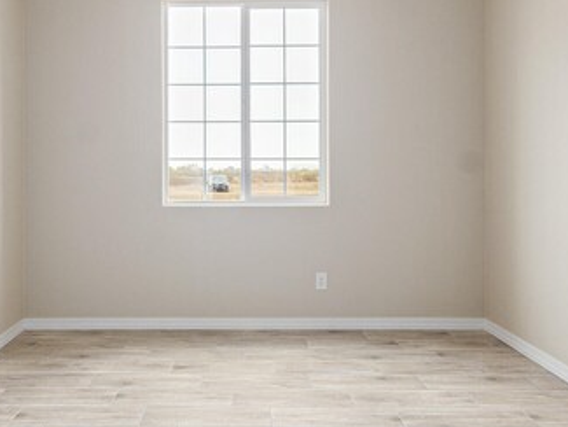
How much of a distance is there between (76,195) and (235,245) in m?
1.19

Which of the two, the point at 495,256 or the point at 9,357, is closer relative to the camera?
the point at 9,357

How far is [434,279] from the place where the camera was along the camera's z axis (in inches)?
204

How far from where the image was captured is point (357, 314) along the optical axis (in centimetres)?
516

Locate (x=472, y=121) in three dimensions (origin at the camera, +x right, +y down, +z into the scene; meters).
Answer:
(1.33, -0.66, 5.12)

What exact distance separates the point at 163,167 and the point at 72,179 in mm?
654

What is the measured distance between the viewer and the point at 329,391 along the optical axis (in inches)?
147

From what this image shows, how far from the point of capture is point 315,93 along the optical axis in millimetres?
5145

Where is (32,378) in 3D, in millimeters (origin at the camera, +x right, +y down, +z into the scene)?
(-1383, 905, 3843)

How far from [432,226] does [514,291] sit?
0.73 meters

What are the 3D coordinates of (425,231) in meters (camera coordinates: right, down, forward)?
(1.00, 0.13, 5.15)

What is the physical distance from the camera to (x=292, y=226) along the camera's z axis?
511 cm

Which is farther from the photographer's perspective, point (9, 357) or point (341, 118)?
point (341, 118)

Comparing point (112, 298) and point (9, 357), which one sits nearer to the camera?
point (9, 357)

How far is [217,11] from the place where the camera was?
5.09 m

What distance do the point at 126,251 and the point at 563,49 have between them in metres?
3.08

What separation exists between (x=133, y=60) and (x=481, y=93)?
8.17ft

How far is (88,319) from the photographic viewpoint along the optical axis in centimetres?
502

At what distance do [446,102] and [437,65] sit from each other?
27 cm

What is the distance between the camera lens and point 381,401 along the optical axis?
3.59 m

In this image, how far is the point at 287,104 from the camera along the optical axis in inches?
202
